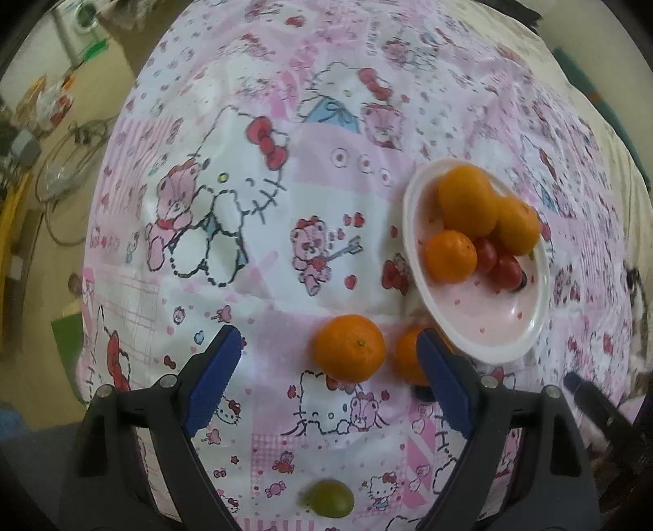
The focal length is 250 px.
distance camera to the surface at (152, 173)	15.7 cm
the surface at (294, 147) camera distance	18.1 cm
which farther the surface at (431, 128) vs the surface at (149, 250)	The surface at (431, 128)
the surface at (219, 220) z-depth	14.8 cm
